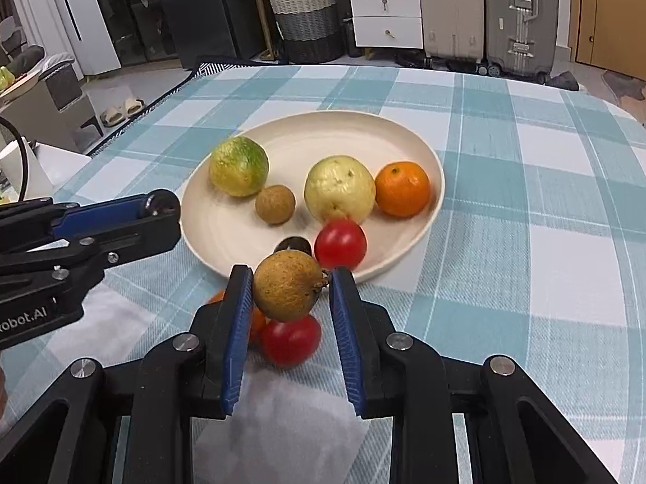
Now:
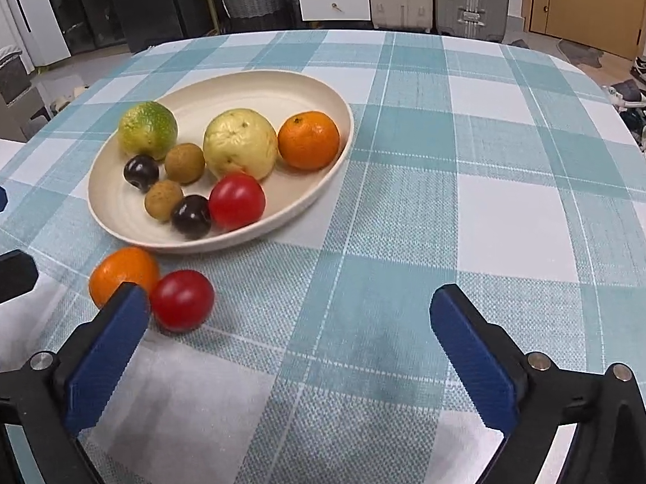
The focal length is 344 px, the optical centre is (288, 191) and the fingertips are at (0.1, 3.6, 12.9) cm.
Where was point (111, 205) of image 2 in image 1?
[205, 236]
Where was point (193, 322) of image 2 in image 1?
[300, 358]
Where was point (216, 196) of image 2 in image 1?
[323, 241]
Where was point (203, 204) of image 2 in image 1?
[306, 247]
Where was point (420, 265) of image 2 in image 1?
[499, 310]
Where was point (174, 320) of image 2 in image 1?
[282, 357]
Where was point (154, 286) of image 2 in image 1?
[264, 323]
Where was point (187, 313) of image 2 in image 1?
[295, 350]
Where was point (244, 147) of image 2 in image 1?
[350, 195]
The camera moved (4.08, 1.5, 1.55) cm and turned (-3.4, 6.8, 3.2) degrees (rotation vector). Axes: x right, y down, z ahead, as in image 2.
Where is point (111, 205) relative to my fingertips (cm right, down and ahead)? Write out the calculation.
In image 1: (205, 236)
Lens distortion: too large to triangulate
Estimated depth ≈ 23.8 cm
Right of the camera ≈ -13.5 cm
Down from the camera ≈ 1.0 cm
Offset = (right, down, depth) - fingertips = (-13.5, 1.0, 23.8) - (0.1, 3.6, 12.9) = (-13.6, -2.6, 10.9) cm
Between the fingers? no
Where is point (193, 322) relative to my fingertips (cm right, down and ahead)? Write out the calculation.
In image 1: (300, 358)
Lens distortion: too large to triangulate
Estimated depth ≈ 16.2 cm
Right of the camera ≈ -4.9 cm
Down from the camera ≈ 6.7 cm
Offset = (right, down, depth) - fingertips = (-4.9, 6.7, 16.2) - (0.1, 3.6, 12.9) = (-5.0, 3.1, 3.3) cm
Between the fingers? no
